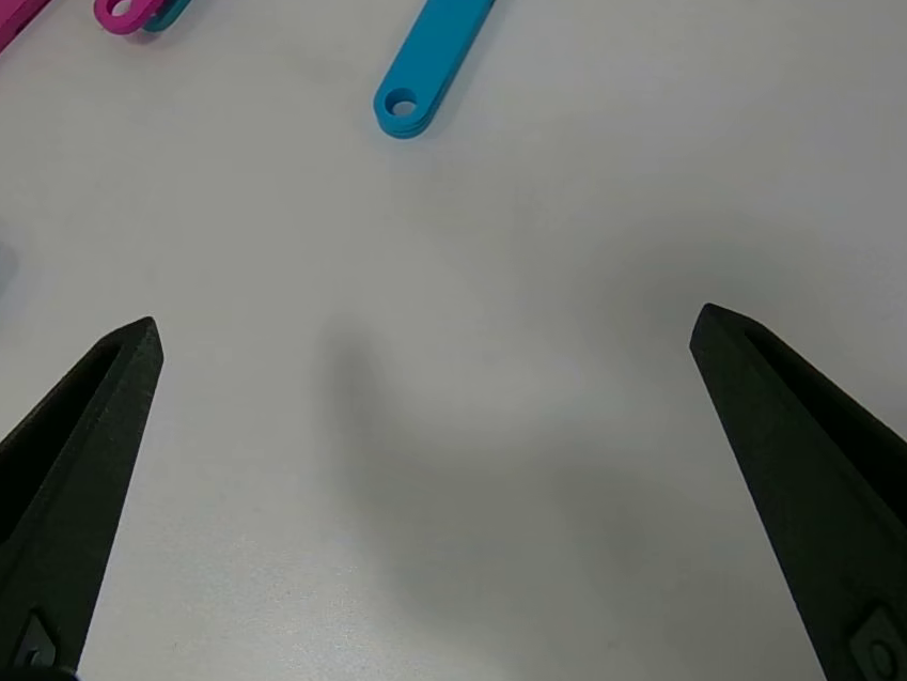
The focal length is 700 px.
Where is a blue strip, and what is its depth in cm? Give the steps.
Pixel: (413, 89)
Edges: (410, 31), (463, 58)
Span in pixels = √((463 − 410)² + (58 − 31)²) = 59 px
Physical span ≈ 1.9 cm
Depth = focal length × physical span ÷ span in pixels = 700 × 1.9 ÷ 59 = 22.5 cm
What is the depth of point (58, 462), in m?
0.089
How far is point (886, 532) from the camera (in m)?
0.075
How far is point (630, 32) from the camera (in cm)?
21.3
